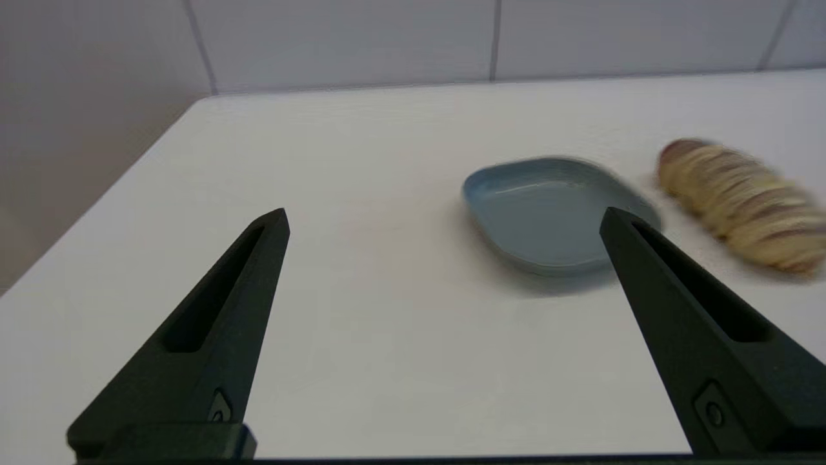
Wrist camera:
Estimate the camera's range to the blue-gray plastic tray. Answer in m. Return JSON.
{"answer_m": 0.342}

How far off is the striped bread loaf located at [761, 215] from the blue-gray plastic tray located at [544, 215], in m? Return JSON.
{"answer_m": 0.144}

